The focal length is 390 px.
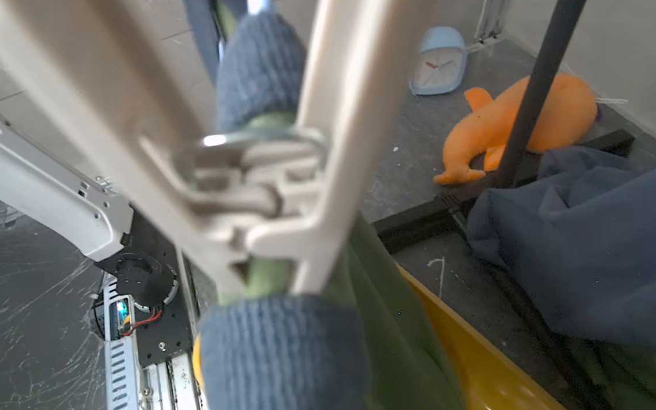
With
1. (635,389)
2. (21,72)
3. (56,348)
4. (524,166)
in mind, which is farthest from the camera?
(524,166)

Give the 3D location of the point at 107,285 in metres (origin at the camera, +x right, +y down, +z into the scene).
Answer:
(-0.328, 0.111, 0.534)

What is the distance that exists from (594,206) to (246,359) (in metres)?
0.32

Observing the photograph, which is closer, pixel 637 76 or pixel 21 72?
pixel 21 72

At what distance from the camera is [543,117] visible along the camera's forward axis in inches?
22.78

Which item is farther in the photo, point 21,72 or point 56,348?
point 56,348

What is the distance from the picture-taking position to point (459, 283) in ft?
1.73

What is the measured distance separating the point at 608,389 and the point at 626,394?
1.5cm

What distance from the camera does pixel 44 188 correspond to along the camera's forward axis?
339mm

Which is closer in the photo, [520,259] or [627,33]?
[520,259]

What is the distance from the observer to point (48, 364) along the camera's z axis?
477 millimetres

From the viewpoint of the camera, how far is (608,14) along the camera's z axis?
26.71 inches

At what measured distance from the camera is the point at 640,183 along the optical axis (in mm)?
270

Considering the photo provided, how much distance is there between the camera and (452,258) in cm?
54.8

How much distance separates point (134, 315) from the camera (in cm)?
50.6

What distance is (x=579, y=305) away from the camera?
394mm

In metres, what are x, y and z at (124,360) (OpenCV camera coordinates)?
(-0.269, 0.190, 0.477)

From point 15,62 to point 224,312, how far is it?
4.5 centimetres

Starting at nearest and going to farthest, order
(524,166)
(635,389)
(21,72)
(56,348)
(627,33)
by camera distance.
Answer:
1. (21,72)
2. (635,389)
3. (56,348)
4. (524,166)
5. (627,33)

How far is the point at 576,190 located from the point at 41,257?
74.9cm

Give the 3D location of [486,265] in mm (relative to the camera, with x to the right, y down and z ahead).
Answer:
(193, 71, 527)

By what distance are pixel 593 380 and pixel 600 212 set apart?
0.22m

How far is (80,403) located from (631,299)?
1.837 feet
